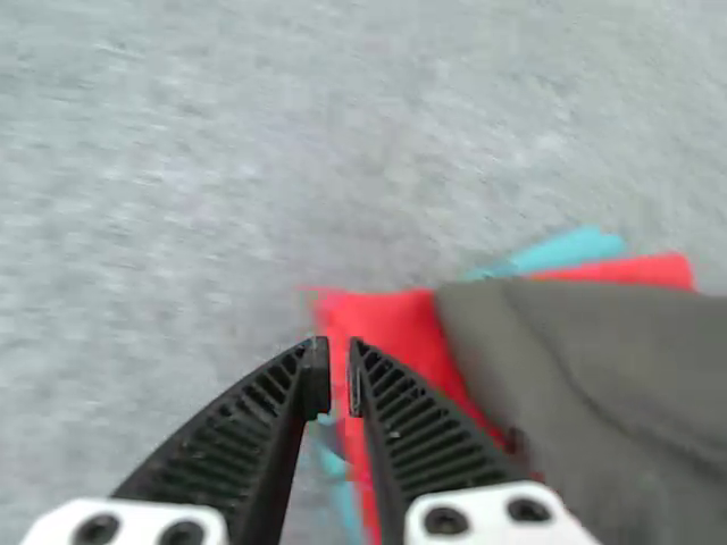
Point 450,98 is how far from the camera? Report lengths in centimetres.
28.3 cm.
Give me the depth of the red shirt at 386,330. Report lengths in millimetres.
177 mm.
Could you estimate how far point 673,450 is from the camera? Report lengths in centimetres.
18.8 cm.
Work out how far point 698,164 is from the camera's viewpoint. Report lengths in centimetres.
32.8 cm.
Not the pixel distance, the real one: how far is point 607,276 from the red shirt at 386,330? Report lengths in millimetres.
100 mm.
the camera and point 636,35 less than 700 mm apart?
Yes.
